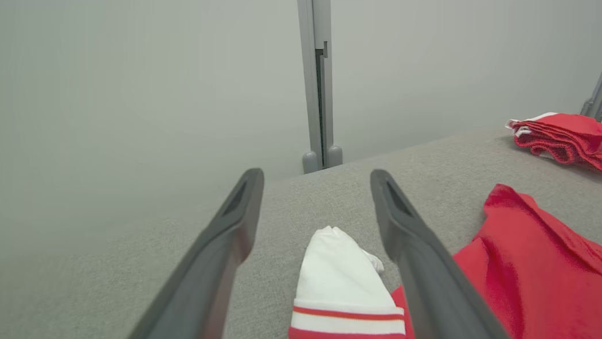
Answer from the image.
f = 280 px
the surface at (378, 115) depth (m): 0.710
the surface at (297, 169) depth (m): 0.725
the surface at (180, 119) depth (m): 0.585
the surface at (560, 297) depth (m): 0.195
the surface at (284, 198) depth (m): 0.381
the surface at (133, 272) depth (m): 0.303
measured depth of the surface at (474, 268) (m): 0.215
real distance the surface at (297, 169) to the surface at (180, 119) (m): 0.292
